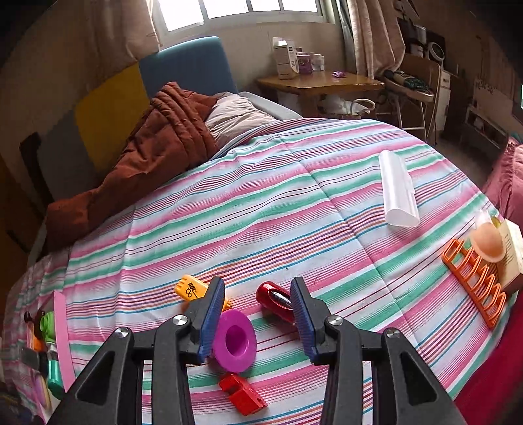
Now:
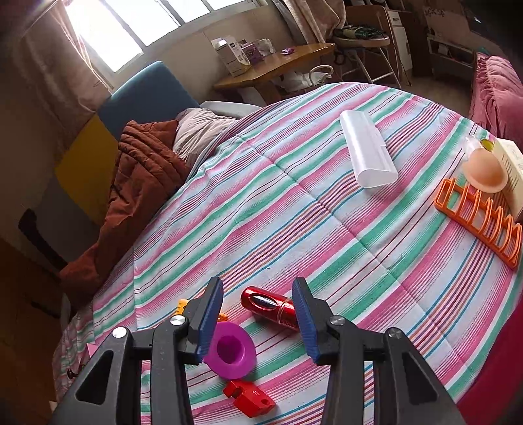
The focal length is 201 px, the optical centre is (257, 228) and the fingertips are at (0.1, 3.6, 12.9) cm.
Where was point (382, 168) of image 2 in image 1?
[410, 212]
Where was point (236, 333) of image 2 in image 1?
[243, 324]
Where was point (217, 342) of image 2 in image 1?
[226, 329]
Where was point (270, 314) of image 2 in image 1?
[285, 313]
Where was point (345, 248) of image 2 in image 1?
[363, 270]
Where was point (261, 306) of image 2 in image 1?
[279, 303]
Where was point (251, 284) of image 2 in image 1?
[267, 279]
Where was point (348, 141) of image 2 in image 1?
[383, 178]
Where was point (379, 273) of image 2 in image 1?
[387, 300]
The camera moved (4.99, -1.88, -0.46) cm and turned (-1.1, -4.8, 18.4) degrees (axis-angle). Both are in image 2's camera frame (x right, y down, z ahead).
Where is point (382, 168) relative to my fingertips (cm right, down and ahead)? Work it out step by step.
Match in image 1: (410, 212)
Lens distortion: too large to triangulate
Estimated depth ≈ 18.2 cm
Right of the camera ≈ 13.7 cm
Down from the camera ≈ -6.5 cm
From the fingertips = (right, down, depth) - fingertips = (13.7, -6.5, 18.2) - (0.1, 3.6, 12.9) = (13.6, -10.1, 5.3) cm
Between the fingers? no
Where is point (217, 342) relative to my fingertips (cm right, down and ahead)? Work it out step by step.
Match in image 1: (226, 329)
Lens distortion: too large to triangulate
Estimated depth ≈ 15.7 cm
Right of the camera ≈ -3.5 cm
Down from the camera ≈ 10.2 cm
From the fingertips = (right, down, depth) - fingertips = (-3.5, 10.2, 15.7) - (0.1, 3.6, 12.9) = (-3.6, 6.6, 2.8) cm
Between the fingers? no
